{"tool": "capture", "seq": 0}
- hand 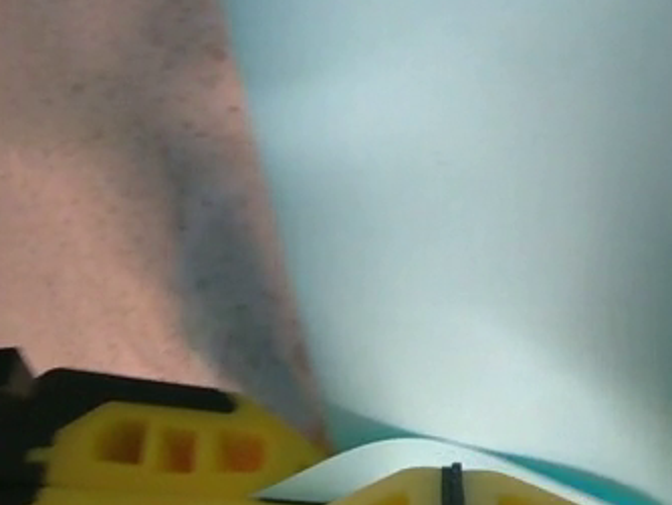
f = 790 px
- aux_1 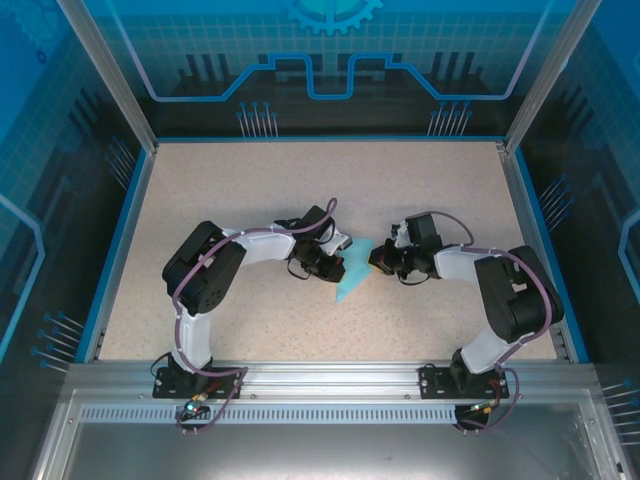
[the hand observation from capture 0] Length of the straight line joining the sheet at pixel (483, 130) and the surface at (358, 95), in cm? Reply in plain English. The distance of the sheet at pixel (483, 130) from the surface at (358, 95) is about 3.1 cm.
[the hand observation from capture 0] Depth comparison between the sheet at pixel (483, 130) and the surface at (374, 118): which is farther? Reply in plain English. Checking the sheet at pixel (483, 130) against the surface at (374, 118), the farther from the camera turns out to be the surface at (374, 118).
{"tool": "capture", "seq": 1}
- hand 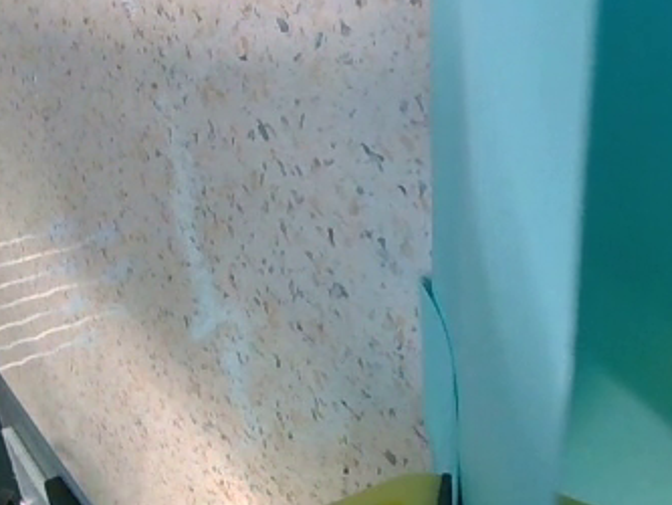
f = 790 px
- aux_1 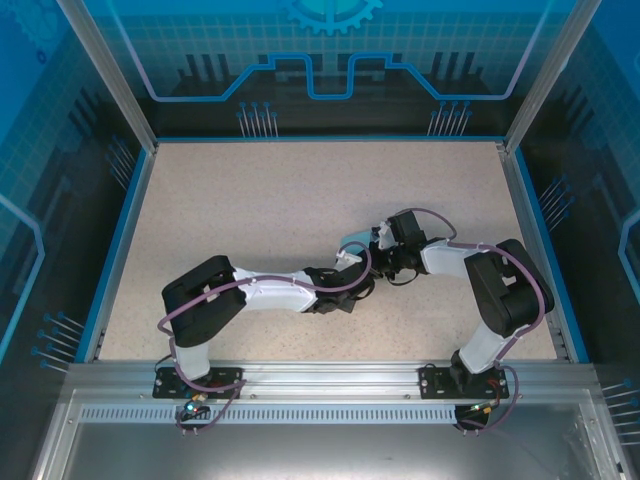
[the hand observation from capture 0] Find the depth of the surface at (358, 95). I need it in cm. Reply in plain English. Looking through the camera, the surface at (358, 95) is about 13.4 cm away.
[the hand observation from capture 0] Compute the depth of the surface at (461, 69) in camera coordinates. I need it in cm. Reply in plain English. The camera depth at the surface at (461, 69) is 11.2 cm.
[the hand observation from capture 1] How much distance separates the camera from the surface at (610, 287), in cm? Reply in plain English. The surface at (610, 287) is at a depth of 9.3 cm.
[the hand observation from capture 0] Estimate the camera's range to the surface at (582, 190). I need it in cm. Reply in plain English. The surface at (582, 190) is at a depth of 9.8 cm.
